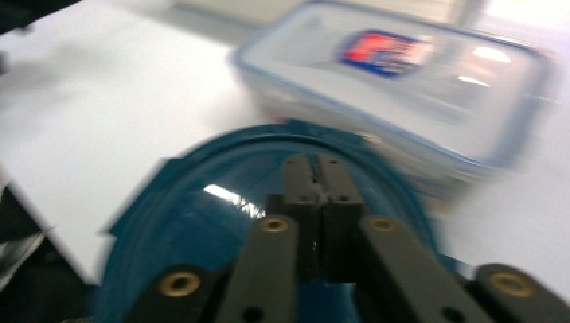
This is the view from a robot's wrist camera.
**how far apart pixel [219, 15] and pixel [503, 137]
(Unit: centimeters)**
37

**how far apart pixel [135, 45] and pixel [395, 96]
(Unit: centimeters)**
35

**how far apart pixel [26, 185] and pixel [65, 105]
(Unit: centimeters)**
11

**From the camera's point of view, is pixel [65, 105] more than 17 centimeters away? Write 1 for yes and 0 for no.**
1

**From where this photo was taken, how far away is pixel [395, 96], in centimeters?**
18

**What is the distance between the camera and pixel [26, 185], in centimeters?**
25

